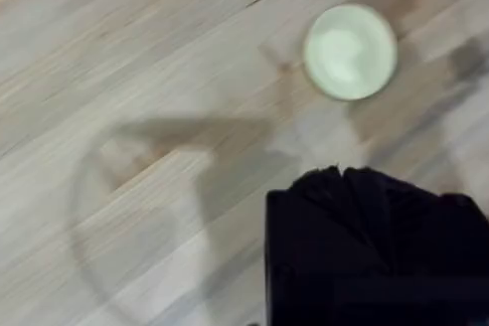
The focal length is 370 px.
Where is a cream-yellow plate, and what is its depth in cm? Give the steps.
Location: (351, 42)
Edge pixels: (350, 5), (350, 100)
Span in pixels = 100 − 5 = 95 px
True span ≈ 11.7 cm
Distance from the camera = focal length × true span / span in pixels = 370 × 11.7 / 95 = 45.6 cm
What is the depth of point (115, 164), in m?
0.40
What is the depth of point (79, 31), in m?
0.40
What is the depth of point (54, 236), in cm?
38.4
